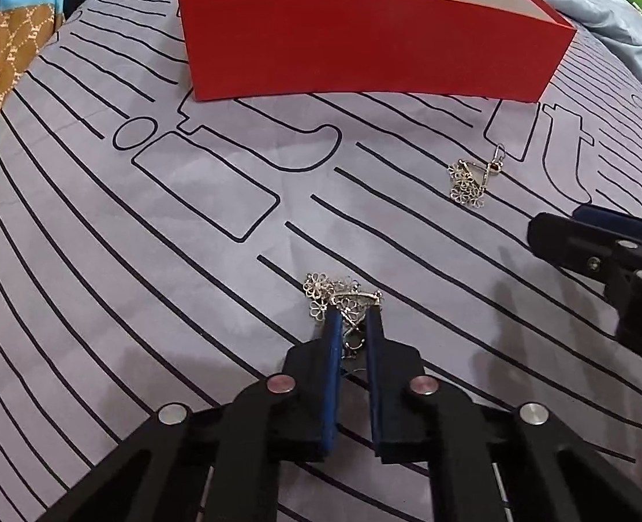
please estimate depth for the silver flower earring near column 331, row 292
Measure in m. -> About 0.135 m.
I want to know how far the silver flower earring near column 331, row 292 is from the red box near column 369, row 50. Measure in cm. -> About 12.3 cm.
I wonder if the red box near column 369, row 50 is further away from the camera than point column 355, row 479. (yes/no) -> Yes.
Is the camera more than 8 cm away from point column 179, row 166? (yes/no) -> Yes.
